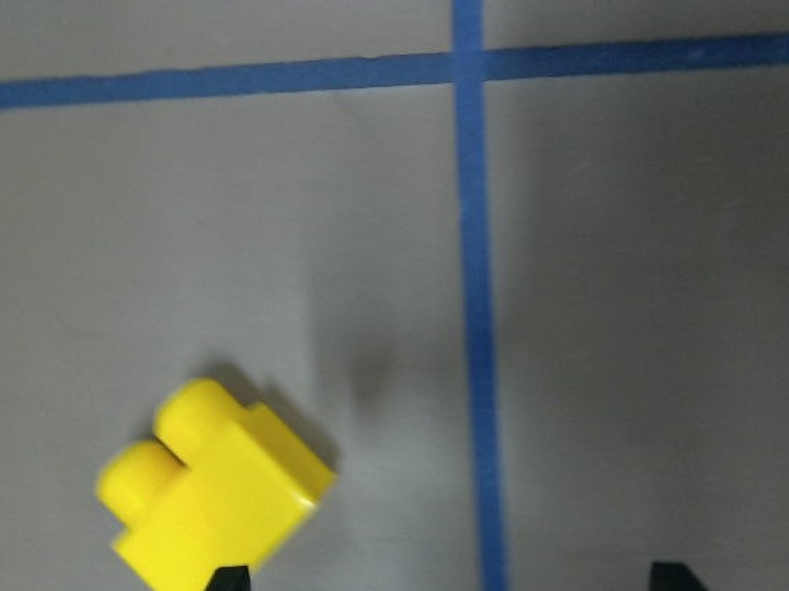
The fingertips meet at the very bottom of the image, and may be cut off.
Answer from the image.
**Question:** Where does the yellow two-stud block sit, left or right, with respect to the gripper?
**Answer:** For the yellow two-stud block, it's left.

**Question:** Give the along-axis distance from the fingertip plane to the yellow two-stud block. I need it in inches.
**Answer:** 1.9 in.

